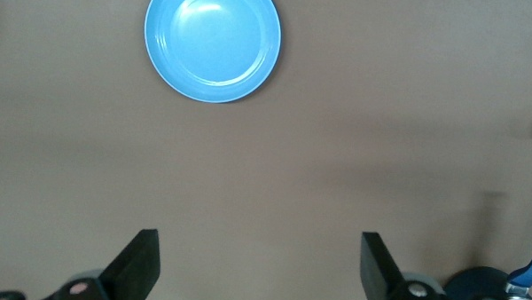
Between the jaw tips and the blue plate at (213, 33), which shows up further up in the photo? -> The blue plate at (213, 33).
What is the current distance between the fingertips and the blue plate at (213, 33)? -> Approx. 41.0 centimeters.
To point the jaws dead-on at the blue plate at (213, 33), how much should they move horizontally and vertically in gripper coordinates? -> Left 9.5 centimeters, up 14.1 centimeters.
